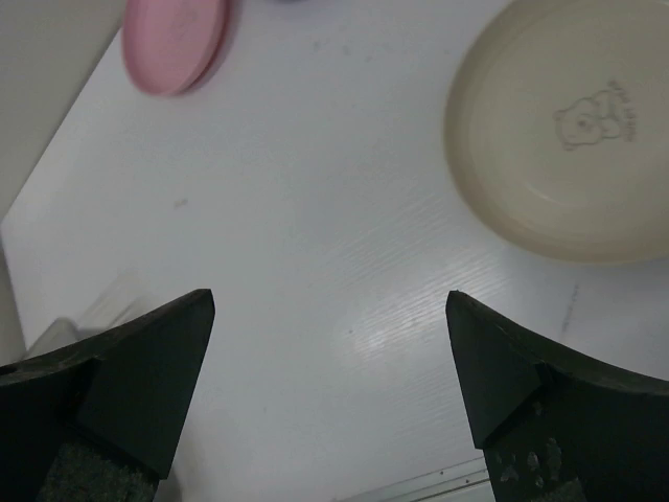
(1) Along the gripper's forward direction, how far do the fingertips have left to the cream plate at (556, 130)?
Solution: 16.9 centimeters
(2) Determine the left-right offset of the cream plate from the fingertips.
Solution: 15.5 centimeters to the right
